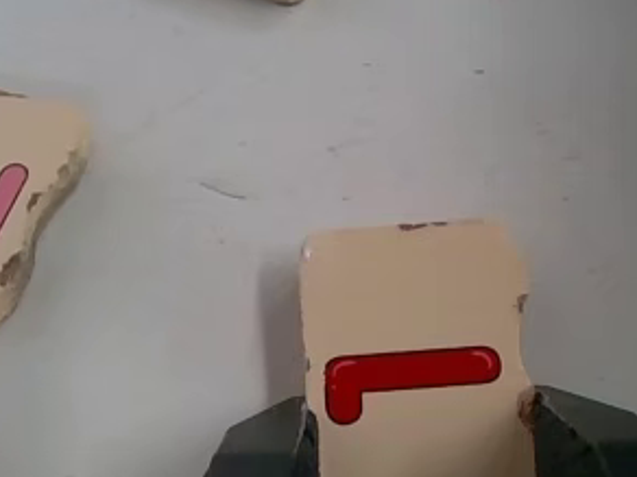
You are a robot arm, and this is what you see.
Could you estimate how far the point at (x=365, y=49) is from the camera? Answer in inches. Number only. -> 5.2
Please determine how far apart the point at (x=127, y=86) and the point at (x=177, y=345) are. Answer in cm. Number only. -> 4.3
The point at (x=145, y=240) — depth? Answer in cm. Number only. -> 11.8
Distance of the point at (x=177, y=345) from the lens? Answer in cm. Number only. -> 10.9
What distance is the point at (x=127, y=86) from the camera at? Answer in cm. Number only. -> 13.1
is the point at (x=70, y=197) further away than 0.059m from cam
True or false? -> true
